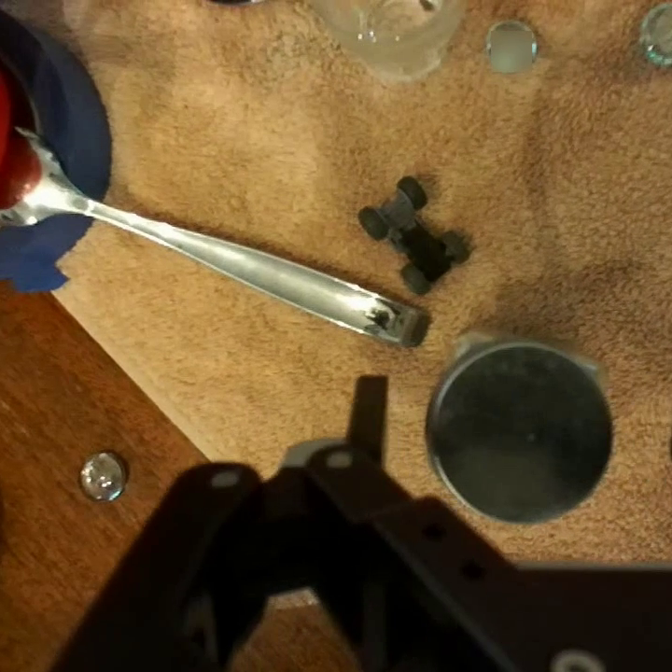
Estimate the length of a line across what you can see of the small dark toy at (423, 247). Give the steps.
Physical span ≈ 3.5 cm
Endpoints: (388, 201), (444, 274)
Span in the image = √((444 - 388)² + (274 - 201)²) = 92 px
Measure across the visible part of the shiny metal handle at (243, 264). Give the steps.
Physical span ≈ 14.3 cm
Endpoints: (85, 202), (423, 335)
Span in the image = √((423 - 85)² + (335 - 202)²) = 363 px
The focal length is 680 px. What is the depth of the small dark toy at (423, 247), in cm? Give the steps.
Distance from the camera = focal length · physical span / span in the image = 680 · 3.5 / 92 = 25.9 cm
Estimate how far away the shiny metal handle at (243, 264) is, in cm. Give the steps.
Distance from the camera = focal length · physical span / span in the image = 680 · 14.3 / 363 = 26.8 cm
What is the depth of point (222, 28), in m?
0.28
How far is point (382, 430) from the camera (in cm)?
13.5
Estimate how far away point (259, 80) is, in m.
0.28
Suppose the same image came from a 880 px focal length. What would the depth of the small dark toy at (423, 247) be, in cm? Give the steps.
Distance from the camera = focal length · physical span / span in the image = 880 · 3.5 / 92 = 33.5 cm
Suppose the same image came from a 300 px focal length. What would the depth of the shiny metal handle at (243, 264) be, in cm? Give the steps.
Distance from the camera = focal length · physical span / span in the image = 300 · 14.3 / 363 = 11.8 cm
